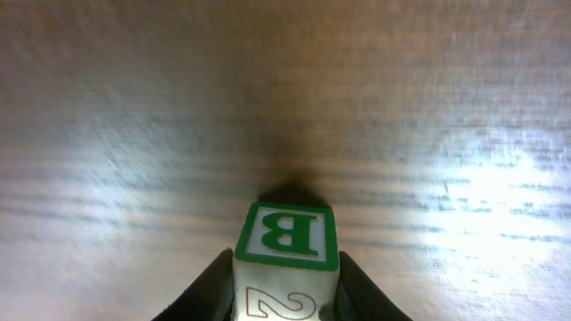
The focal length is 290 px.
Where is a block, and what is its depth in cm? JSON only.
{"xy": [286, 253], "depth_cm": 8.2}
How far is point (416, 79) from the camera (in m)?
0.08
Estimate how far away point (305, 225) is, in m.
0.09
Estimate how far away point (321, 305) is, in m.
0.08
